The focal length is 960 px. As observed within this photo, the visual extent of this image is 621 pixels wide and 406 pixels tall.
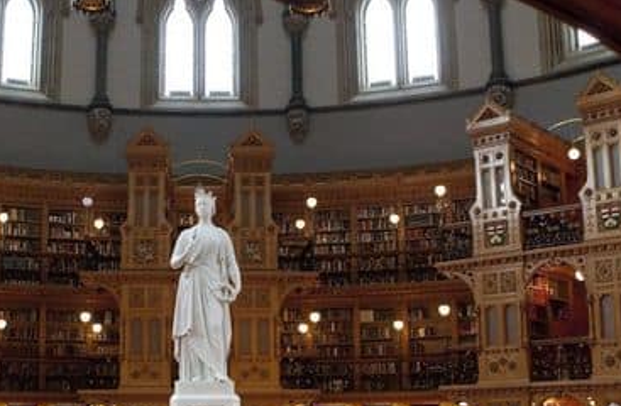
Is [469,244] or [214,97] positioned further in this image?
[214,97]

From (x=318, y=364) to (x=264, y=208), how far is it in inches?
149

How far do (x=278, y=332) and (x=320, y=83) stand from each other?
23.9 ft

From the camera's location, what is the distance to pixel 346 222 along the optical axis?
891 inches

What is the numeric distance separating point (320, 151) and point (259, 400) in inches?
278

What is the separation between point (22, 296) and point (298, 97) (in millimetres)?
8376

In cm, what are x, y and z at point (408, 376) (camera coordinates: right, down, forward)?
(212, 378, 2107)

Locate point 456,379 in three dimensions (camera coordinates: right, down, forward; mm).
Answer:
(2973, 3649, 20024)

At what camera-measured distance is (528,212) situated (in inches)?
759

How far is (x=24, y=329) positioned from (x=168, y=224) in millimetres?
4174

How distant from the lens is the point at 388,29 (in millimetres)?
24880

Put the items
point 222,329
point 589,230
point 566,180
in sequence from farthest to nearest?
point 566,180 > point 589,230 > point 222,329

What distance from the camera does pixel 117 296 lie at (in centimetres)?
2033

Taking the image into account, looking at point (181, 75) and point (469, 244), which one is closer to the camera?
point (469, 244)

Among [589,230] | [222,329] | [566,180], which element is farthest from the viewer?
[566,180]

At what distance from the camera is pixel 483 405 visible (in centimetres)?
1878

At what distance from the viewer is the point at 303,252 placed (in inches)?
870

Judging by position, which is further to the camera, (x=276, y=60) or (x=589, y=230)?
(x=276, y=60)

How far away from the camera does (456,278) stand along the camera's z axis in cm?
2079

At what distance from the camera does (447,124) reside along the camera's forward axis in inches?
931

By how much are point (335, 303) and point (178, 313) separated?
41.0 ft

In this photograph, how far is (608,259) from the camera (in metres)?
18.1

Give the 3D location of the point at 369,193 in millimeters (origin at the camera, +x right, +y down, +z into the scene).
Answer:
(1337, -198, 22552)
